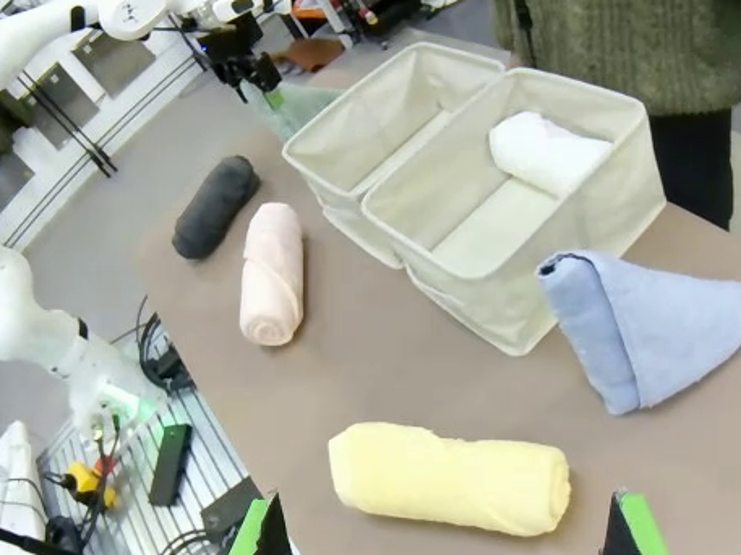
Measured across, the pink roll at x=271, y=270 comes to 9 centimetres.
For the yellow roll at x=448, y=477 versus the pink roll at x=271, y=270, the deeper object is the pink roll.
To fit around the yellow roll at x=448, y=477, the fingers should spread 8 centimetres.
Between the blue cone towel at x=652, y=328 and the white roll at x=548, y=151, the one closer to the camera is the blue cone towel.
